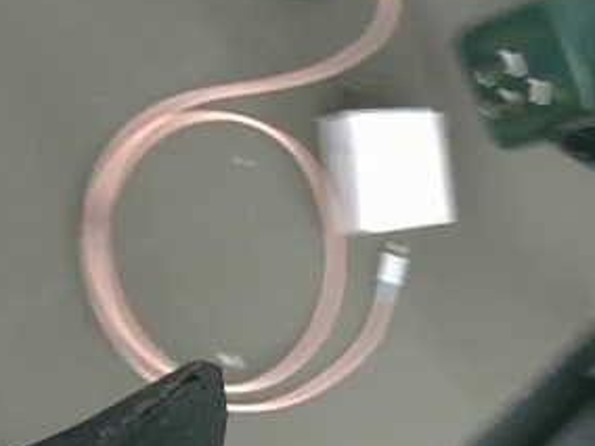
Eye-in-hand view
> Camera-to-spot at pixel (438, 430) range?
Depth: 43.6 cm.
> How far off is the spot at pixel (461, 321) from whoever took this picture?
Around 44.7 cm.
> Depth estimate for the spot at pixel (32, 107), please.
It's 33.9 cm away.
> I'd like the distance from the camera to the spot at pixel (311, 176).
I'd say 40.2 cm.
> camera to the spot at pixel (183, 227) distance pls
That's 36.8 cm.
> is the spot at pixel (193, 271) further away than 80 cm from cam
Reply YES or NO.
NO
